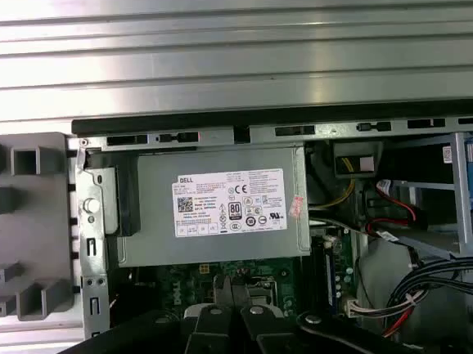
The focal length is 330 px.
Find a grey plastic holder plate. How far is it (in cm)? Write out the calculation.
Pixel: (29, 235)
Opposite edges: (11, 136), (11, 313)
Apparent size = 313 - 136 = 177 px
Actual size ~ 19.8 cm
Depth = focal length * actual size / apparent size = 330 * 19.8 / 177 = 36.9 cm
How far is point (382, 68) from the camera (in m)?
0.387
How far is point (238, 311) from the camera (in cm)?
12.7
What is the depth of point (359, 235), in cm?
37.4
